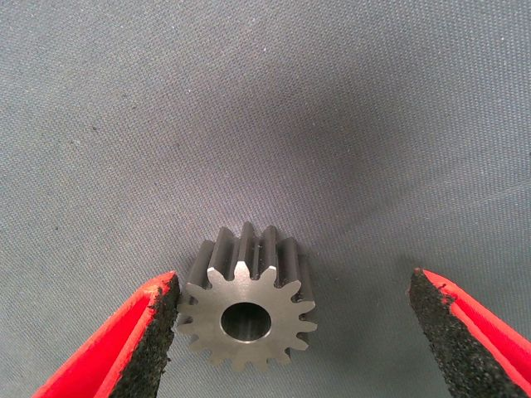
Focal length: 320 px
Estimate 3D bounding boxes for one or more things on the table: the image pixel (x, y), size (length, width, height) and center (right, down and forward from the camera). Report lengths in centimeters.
metal gear: [246, 298]; [3.8, 3.7, 2.6]; [-0.5, 3.0, 10.2] cm

